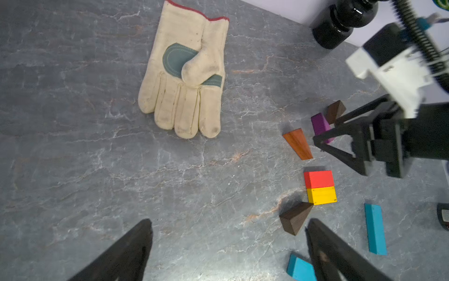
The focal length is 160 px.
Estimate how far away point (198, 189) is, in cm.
25.7
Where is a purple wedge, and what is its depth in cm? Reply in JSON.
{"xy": [319, 124], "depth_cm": 34.3}
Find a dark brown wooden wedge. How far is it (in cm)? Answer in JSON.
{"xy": [295, 218], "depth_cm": 26.3}
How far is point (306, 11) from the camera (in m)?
0.429
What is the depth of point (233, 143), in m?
0.293
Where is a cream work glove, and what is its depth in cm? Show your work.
Location: (184, 72)
Edges: (148, 61), (224, 82)
Size in pixels = √((224 − 148)² + (82 − 61)²) = 79 px
True size ≈ 13.5 cm
Distance = focal length × true size ÷ size in pixels = 160 × 13.5 ÷ 79 = 27.3 cm
